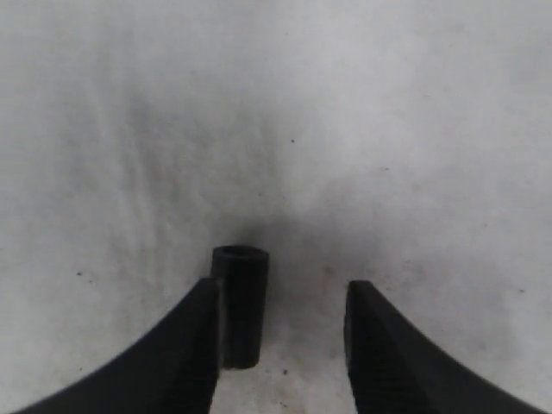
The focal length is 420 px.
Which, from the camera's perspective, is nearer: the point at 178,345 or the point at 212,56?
the point at 178,345

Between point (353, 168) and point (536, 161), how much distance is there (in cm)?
5.8

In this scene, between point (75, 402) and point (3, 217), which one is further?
point (3, 217)

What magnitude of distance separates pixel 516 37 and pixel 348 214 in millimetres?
77

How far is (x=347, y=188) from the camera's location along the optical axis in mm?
138

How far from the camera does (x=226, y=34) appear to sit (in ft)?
0.45

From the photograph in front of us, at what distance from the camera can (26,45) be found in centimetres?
13.8

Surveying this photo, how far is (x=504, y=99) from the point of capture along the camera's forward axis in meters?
0.14

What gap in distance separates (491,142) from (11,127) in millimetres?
154

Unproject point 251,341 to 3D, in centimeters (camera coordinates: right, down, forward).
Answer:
(-0.7, 4.5, 12.6)

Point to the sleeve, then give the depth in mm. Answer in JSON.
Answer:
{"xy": [240, 302], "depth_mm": 123}

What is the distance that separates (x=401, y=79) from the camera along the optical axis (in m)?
0.14

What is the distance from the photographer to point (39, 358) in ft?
0.46

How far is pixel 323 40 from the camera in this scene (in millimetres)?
137

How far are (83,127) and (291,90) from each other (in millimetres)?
68

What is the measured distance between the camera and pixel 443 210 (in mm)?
138

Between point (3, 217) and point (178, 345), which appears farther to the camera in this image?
point (3, 217)

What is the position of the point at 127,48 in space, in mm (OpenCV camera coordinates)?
(-48, -45, 137)
